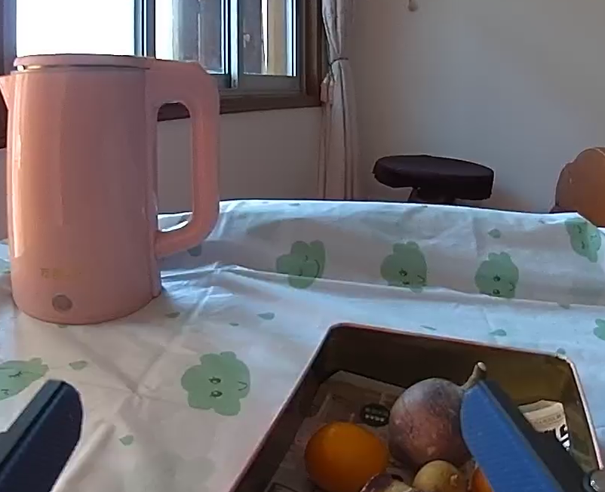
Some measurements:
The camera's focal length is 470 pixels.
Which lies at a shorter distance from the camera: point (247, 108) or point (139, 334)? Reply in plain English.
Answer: Point (139, 334) is closer.
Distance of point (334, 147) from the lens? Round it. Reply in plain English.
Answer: It's roughly 2.4 meters from the lens.
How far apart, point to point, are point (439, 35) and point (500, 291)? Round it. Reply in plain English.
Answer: Just about 2.3 meters.
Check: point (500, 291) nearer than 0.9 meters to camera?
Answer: Yes.
